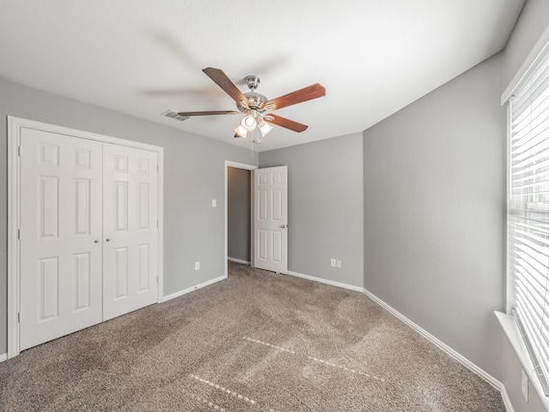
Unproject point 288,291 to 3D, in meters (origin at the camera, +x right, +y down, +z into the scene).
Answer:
(0.20, 1.26, 3.31)

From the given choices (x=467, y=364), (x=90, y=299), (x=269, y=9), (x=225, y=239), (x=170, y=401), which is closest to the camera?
(x=269, y=9)

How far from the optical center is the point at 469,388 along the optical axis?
5.22ft

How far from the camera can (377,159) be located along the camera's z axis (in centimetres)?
295

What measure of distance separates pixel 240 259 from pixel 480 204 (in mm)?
4035

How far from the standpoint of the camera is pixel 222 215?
3.76 meters

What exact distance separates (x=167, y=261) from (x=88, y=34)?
2.46 meters

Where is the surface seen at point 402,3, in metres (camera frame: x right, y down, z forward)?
(0.68, -1.07, 1.20)

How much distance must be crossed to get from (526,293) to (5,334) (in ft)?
12.4

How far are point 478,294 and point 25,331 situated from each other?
375cm

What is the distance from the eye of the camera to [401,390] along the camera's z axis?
158cm

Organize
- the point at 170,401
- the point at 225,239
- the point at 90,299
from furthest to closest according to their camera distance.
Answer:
the point at 225,239 → the point at 90,299 → the point at 170,401

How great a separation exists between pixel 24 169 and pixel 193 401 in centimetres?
235

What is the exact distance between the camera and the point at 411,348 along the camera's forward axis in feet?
6.63

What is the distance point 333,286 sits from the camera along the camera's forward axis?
355 centimetres

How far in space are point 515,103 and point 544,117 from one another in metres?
0.39

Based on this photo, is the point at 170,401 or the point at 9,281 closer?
the point at 170,401

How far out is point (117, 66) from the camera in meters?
1.68

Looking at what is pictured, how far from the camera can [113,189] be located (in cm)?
249

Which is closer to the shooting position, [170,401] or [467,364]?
[170,401]

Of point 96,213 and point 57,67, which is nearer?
point 57,67

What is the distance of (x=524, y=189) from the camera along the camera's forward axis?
138 centimetres

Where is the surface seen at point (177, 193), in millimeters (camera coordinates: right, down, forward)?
(-1362, -175, 3099)
